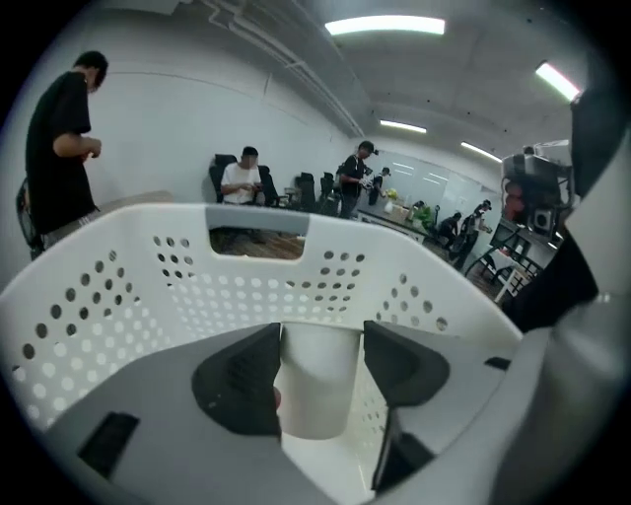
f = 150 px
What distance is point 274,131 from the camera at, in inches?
The camera is 88.3 in from point 274,131.

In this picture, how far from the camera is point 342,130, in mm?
Maybe 3984 mm.

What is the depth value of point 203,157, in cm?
About 151.7 cm.

